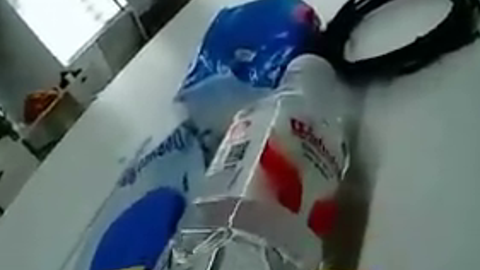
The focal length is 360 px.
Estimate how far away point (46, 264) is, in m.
0.360
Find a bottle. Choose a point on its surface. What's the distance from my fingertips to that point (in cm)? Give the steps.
Where the fingertips would meet: at (235, 245), depth ≈ 12.4 cm
Bottle: at (240, 258), depth ≈ 11.5 cm
Ahead = object depth - fingertip depth = 11.5 - 12.4 = -0.9 cm
Right of the fingertips ≈ 0.2 cm
Down from the fingertips ≈ 0.1 cm
Distance = √(ahead² + right² + down²) = √((-0.9)² + 0.2² + 0.1²) = 0.9 cm
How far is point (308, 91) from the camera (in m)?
0.189
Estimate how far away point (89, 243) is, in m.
0.330
